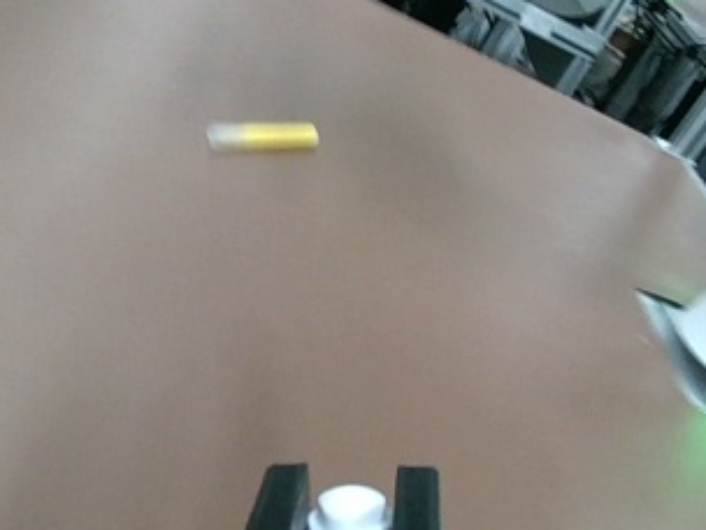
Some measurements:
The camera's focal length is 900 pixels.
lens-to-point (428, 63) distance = 133.2 centimetres.
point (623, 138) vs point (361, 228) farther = Point (623, 138).
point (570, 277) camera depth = 95.5 centimetres.
